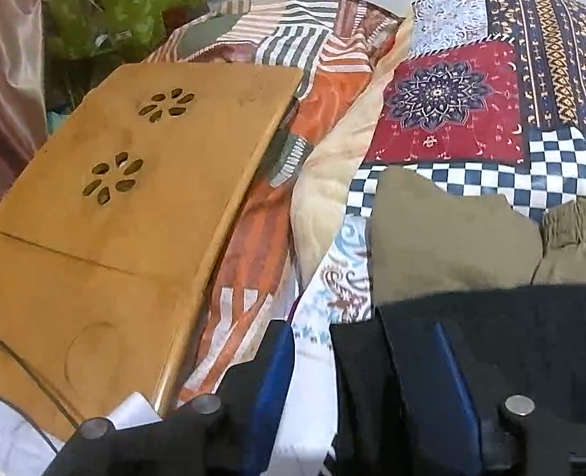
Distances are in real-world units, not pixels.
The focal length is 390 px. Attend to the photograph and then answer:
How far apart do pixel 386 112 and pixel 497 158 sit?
147mm

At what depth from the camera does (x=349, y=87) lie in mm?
592

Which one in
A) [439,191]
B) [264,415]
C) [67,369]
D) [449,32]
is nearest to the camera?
[264,415]

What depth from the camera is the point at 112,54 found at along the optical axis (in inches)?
43.37

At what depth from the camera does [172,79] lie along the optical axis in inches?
20.81

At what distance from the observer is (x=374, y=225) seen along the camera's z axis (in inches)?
8.99

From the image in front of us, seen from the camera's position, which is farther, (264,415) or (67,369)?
(67,369)

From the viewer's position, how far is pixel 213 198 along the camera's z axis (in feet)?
1.242

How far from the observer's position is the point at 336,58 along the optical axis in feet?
2.048

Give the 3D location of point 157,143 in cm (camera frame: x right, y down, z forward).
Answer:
(-16.4, -10.9, 43.7)

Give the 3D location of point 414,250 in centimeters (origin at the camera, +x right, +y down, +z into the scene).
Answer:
(7.1, 0.7, 22.0)

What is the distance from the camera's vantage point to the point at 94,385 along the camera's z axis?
275 millimetres

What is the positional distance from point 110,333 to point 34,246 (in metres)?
0.161

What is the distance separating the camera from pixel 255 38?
63.3 cm

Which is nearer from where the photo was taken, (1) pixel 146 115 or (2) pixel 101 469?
(2) pixel 101 469

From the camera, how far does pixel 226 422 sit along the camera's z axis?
0.076 meters

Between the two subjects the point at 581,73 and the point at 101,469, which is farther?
the point at 581,73

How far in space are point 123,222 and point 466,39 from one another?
0.462 m

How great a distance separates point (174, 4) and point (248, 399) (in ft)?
4.323

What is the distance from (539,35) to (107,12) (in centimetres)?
114.0

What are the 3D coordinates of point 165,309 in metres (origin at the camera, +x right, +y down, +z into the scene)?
(-0.107, 0.059, 0.311)

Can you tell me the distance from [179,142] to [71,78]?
1.194m

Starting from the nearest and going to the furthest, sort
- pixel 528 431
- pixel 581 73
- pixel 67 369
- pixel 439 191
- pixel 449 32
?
pixel 528 431 → pixel 439 191 → pixel 67 369 → pixel 581 73 → pixel 449 32
